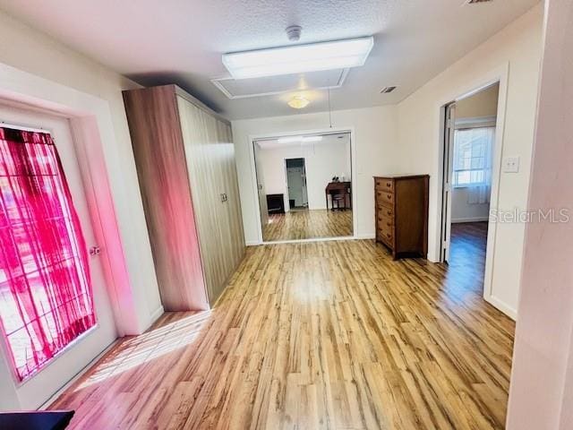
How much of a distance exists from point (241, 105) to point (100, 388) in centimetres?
343

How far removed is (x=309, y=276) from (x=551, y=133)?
8.84 feet

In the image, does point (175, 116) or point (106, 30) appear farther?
point (175, 116)

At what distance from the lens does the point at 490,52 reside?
2033 millimetres

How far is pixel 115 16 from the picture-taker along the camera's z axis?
1416mm

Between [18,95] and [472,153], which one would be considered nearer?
[18,95]

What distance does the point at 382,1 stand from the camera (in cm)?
146

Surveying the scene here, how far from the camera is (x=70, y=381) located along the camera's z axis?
5.56ft

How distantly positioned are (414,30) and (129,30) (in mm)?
2081

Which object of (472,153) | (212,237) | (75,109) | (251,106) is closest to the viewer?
(75,109)

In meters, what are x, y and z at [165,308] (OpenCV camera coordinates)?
(-1.34, 1.03, 2.56)

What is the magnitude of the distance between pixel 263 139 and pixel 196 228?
267 cm

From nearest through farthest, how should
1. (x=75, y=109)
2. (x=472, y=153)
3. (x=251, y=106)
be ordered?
(x=75, y=109)
(x=251, y=106)
(x=472, y=153)

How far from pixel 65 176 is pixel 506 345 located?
3.57m

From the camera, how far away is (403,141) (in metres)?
3.98

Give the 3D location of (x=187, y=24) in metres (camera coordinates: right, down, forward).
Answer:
(-0.66, -1.28, 1.56)

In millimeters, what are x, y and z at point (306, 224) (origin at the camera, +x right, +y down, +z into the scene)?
(543, 253, 6262)

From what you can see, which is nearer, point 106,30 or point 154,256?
point 106,30

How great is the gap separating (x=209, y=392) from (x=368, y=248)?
10.4 feet

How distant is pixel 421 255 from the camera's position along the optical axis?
3.44 meters

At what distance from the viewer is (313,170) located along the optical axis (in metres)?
8.41

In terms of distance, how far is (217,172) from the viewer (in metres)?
3.02

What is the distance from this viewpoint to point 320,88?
118 inches
